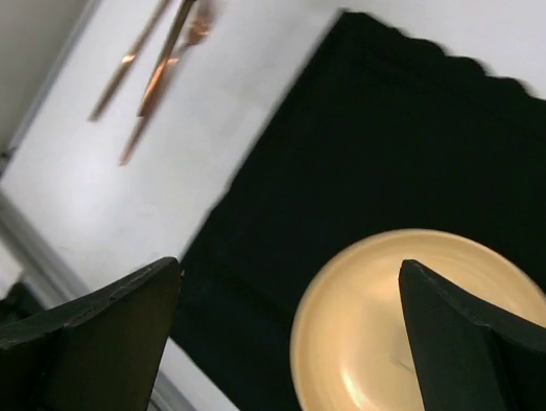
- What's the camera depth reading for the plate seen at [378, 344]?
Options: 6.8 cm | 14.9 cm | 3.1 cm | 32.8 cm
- 32.8 cm
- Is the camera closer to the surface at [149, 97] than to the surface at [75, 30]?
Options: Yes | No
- Yes
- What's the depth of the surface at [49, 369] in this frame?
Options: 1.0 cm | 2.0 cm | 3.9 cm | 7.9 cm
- 7.9 cm
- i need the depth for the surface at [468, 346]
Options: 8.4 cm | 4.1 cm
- 8.4 cm
